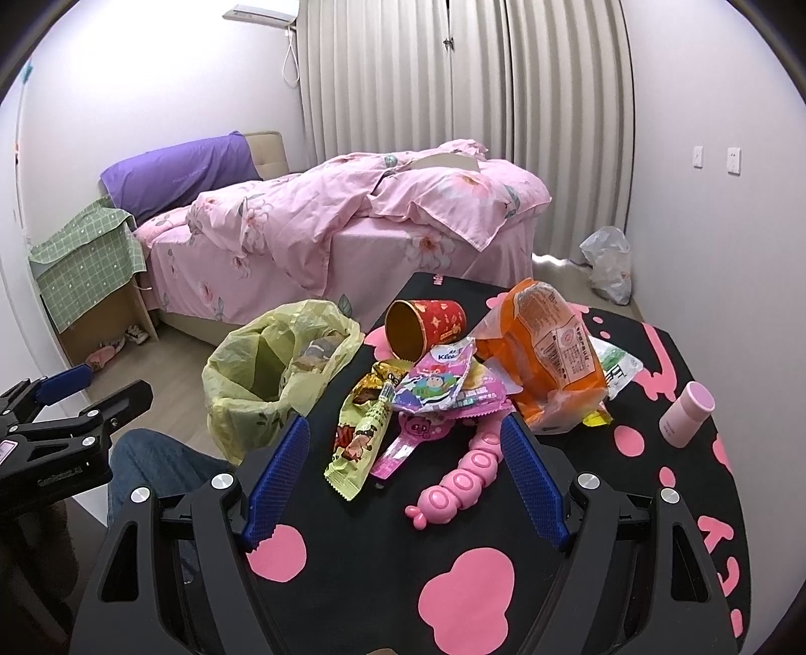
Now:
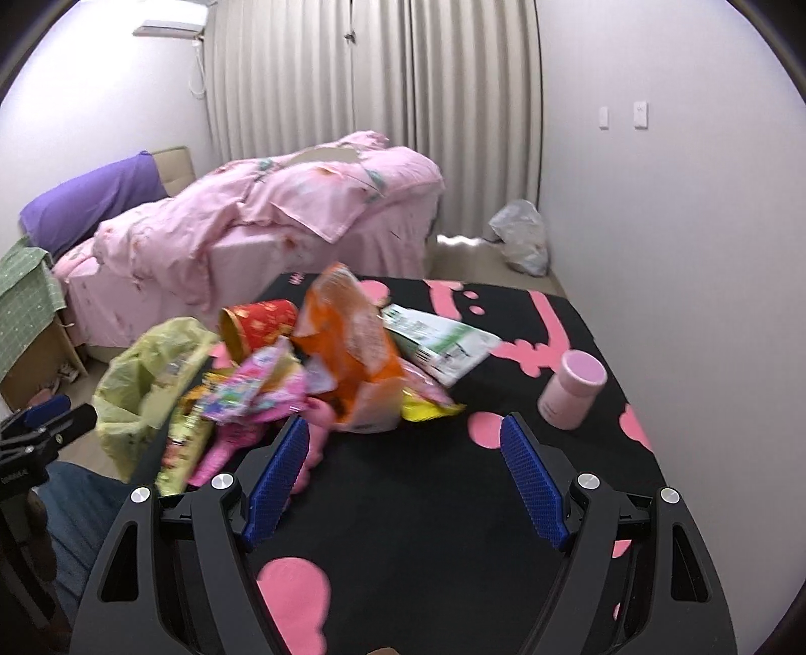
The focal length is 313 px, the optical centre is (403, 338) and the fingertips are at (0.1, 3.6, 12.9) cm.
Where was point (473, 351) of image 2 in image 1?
[627, 372]
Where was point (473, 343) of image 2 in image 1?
[626, 366]
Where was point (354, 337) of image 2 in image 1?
[552, 348]
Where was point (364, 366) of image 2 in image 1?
[561, 375]
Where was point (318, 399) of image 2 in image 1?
[510, 400]
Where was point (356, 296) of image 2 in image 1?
[562, 311]
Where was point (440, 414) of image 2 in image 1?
[603, 423]
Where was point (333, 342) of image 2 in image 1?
[515, 349]
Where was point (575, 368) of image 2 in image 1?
[696, 396]
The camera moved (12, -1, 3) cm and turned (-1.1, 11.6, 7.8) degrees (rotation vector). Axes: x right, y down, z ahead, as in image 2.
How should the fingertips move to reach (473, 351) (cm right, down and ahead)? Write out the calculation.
Match in image 1: (627, 372)
Lens distortion: too large to triangulate
Depth by eye: about 28.9 cm
Right of the camera = (x - centre x) * depth / focal length = (473 - 403) * 28.9 / 313 = 6.5 cm
Down from the camera = (y - centre y) * depth / focal length = (351 - 338) * 28.9 / 313 = 1.2 cm
From the fingertips = (right, down, depth) - fingertips = (6.5, 1.2, 28.9) - (0.1, 3.6, 12.9) = (6.4, -2.4, 16.0) cm
Between the fingers? no
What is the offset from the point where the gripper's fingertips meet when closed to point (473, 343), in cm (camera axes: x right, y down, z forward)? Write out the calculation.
Match in image 1: (626, 366)
Lens distortion: too large to triangulate
Depth by eye: about 29.2 cm
Right of the camera = (x - centre x) * depth / focal length = (473 - 403) * 29.2 / 313 = 6.5 cm
Down from the camera = (y - centre y) * depth / focal length = (343 - 338) * 29.2 / 313 = 0.5 cm
From the fingertips = (right, down, depth) - fingertips = (6.5, 0.5, 29.2) - (0.1, 3.6, 12.9) = (6.4, -3.1, 16.3) cm
Between the fingers? no
